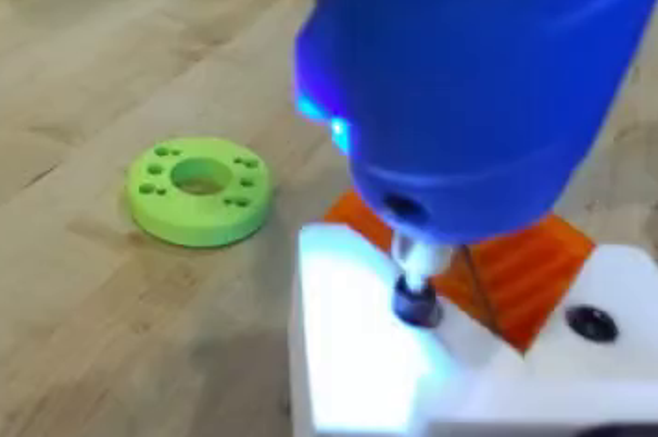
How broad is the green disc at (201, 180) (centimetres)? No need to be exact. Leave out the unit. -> 9
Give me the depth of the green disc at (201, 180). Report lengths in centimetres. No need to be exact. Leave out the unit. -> 44
